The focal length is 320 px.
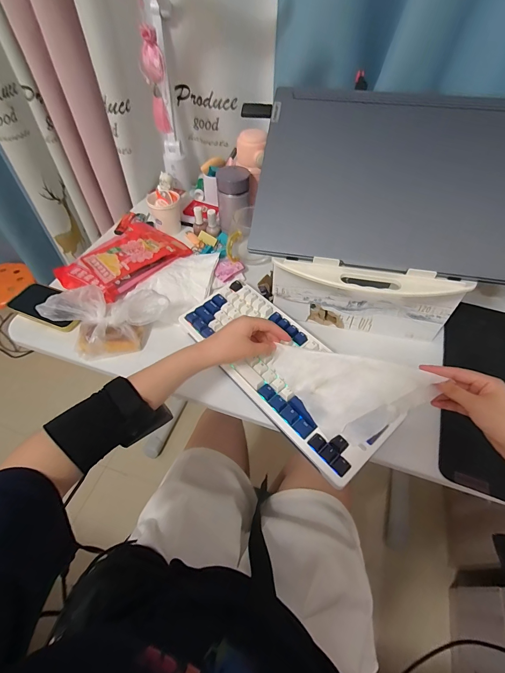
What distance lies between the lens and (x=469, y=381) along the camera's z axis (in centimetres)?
38.7

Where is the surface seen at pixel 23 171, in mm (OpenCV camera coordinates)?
(-628, -453, 868)

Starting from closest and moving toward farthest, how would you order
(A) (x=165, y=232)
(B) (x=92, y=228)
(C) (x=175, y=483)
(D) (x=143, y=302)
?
(D) (x=143, y=302) → (C) (x=175, y=483) → (A) (x=165, y=232) → (B) (x=92, y=228)

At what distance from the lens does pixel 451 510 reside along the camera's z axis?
3.372 ft

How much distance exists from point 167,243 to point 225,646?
0.649 m

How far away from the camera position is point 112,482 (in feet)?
3.720

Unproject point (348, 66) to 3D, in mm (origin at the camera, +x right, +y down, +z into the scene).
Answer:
(175, -490, 574)

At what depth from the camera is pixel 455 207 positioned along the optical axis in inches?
16.87

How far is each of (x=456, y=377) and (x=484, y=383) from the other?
0.029 metres

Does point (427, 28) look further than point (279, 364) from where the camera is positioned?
Yes

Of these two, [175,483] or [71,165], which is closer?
[175,483]

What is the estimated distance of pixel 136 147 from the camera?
0.758 metres

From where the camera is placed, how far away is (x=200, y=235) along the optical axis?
27.91 inches

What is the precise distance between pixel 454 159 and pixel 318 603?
0.654 meters

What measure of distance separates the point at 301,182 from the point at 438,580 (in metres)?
1.226

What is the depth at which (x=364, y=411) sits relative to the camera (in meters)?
0.417

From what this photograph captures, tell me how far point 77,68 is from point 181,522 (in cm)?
90.6

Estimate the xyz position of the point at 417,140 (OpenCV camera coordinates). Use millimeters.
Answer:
(224, -265, 429)

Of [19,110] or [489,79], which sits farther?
[19,110]

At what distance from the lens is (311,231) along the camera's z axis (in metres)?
0.466

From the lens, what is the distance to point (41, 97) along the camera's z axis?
733mm

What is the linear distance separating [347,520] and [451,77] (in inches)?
31.89

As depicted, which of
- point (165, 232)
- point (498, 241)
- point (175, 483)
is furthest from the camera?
point (165, 232)
